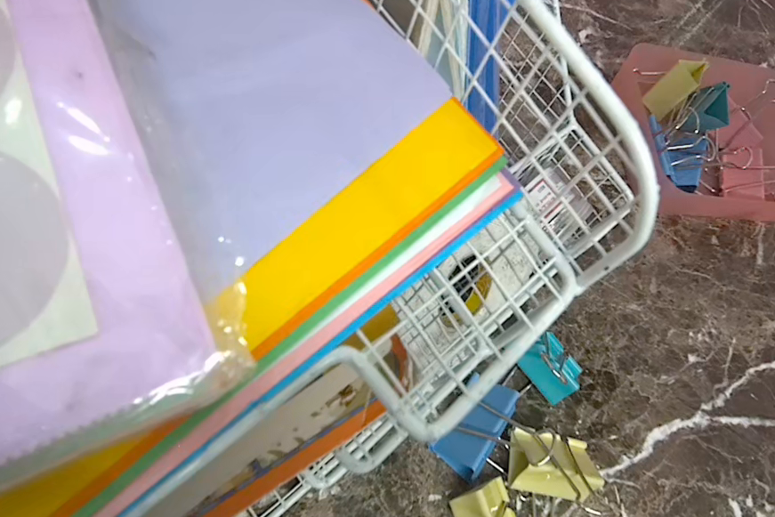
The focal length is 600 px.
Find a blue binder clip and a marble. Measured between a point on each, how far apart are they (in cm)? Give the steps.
Blue binder clip: pixel (468, 445), depth ≈ 33.4 cm
Marble: pixel (770, 407), depth ≈ 44.4 cm
Difference in the image plane ≈ 22.8 cm
Depth difference = 44.4 - 33.4 = 11.0 cm
Total distance = √(difference in the image plane² + depth difference²) = √(22.8² + 11.0²) = 25.3 cm
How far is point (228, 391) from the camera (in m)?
0.120
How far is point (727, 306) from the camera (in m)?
0.467
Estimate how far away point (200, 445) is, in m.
0.116
